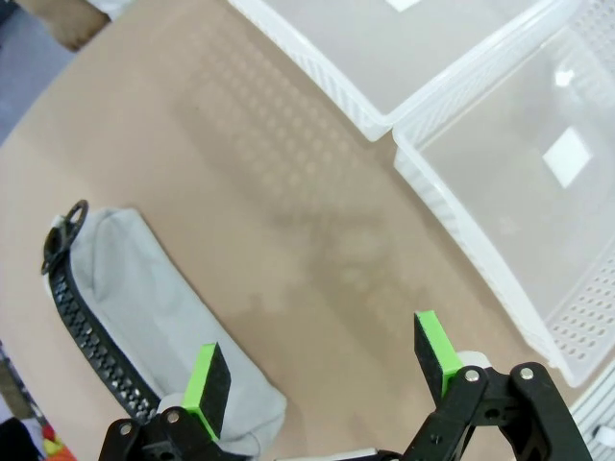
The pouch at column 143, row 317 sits 8.9 inches from the camera.
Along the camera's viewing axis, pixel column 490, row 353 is 9.7 inches out.
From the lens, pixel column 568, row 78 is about 9.4 inches away.
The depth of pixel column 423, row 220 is 9.9 inches.
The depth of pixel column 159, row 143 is 10.4 inches.
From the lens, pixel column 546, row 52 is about 9.5 inches away.
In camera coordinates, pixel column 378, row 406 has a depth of 9.8 inches.
